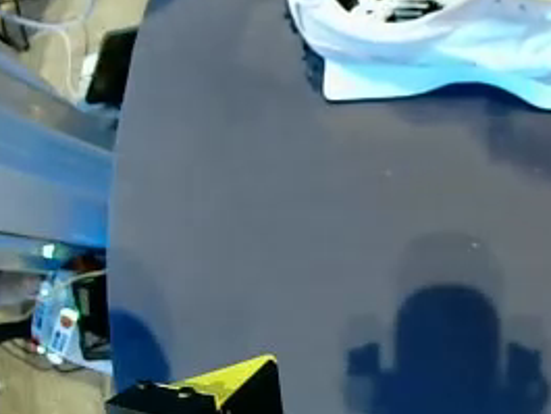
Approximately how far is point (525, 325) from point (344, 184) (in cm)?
15.7

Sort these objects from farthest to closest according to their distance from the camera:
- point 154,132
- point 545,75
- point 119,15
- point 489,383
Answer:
1. point 119,15
2. point 154,132
3. point 489,383
4. point 545,75

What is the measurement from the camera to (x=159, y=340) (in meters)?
0.349

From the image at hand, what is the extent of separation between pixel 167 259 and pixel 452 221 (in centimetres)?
22.5

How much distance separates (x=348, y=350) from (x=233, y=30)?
0.277 meters

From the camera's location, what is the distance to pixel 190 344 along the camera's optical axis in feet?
1.102

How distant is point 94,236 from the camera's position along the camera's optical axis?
0.783m

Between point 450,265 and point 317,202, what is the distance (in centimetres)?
10.2

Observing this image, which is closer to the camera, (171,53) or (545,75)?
(545,75)

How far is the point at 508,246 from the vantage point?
25.2 centimetres

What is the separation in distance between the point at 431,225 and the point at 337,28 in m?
0.141

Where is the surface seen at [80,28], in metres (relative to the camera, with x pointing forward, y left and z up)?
(1.705, 0.934, 0.743)

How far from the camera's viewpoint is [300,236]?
31.1 centimetres

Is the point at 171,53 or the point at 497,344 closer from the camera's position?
the point at 497,344

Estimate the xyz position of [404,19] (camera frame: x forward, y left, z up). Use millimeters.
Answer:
(266, -79, 126)

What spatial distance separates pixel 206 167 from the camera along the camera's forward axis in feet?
1.153

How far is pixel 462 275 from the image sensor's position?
26.2 centimetres

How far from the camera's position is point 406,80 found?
0.282 metres

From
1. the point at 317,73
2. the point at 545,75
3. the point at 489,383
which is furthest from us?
the point at 317,73

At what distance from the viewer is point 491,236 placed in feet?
0.845

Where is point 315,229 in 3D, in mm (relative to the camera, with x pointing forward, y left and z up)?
(307, -28, -16)

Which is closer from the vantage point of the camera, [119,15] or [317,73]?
[317,73]

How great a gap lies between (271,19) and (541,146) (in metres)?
0.242
